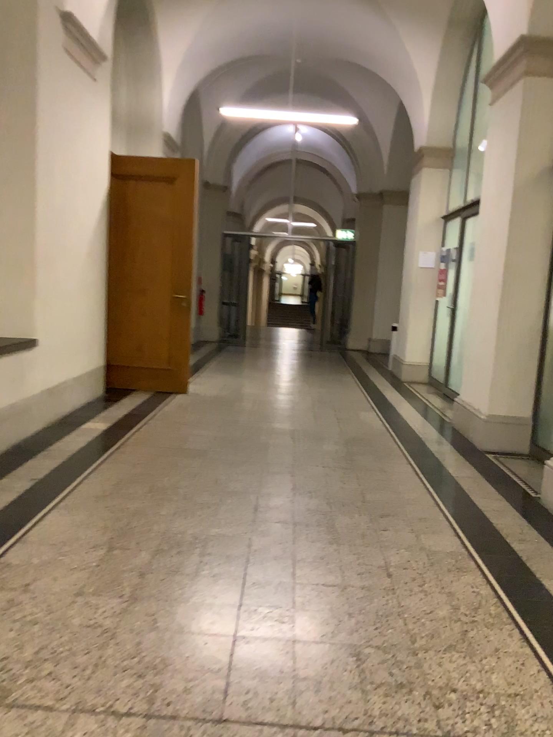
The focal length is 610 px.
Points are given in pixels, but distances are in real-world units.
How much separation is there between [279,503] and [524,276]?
107 inches

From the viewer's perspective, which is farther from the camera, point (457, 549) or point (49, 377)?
point (49, 377)

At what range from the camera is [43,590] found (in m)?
2.25

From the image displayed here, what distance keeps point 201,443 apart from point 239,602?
2120 millimetres

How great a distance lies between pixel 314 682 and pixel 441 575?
93 centimetres

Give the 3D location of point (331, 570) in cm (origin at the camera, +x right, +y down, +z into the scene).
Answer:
(23, 88, 256)

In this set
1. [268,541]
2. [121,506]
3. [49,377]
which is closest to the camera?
[268,541]

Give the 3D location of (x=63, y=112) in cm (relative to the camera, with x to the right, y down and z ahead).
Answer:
(-155, -181, 447)

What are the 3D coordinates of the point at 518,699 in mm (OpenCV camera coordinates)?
(716, 1000, 1802)

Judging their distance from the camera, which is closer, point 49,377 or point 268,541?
point 268,541

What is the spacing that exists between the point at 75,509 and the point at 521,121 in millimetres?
4141

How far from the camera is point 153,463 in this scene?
380cm

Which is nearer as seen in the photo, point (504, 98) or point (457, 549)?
point (457, 549)

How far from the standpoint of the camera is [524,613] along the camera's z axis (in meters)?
2.29

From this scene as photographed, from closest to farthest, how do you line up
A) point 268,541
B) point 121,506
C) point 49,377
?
point 268,541, point 121,506, point 49,377

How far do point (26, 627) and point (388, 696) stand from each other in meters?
1.18

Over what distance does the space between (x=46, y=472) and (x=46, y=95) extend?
8.53 ft

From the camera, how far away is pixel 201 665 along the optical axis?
6.15ft

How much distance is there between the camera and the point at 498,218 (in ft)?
15.6

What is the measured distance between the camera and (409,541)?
2889mm

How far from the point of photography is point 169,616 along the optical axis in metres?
2.12

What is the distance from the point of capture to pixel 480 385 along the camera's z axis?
4.83 meters

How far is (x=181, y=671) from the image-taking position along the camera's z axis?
1.84 metres
